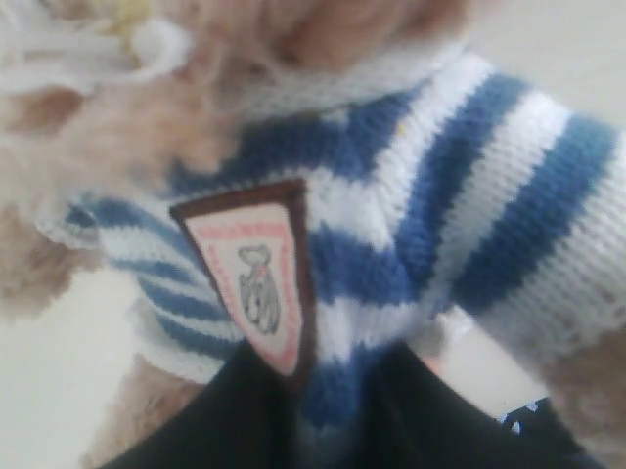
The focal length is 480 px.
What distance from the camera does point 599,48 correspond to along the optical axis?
0.707ft

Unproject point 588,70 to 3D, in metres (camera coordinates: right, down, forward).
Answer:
(0.125, -0.064, 0.219)

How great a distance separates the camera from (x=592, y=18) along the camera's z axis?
208mm

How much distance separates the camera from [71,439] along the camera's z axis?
335mm

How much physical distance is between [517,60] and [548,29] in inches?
0.65

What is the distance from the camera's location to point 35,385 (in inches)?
12.42

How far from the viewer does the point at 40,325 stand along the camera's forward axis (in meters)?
0.294

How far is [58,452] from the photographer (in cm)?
34.2

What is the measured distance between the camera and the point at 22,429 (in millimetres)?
335

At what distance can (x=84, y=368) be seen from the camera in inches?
12.05

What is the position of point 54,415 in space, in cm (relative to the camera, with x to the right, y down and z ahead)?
(-17.2, 13.6, 32.6)
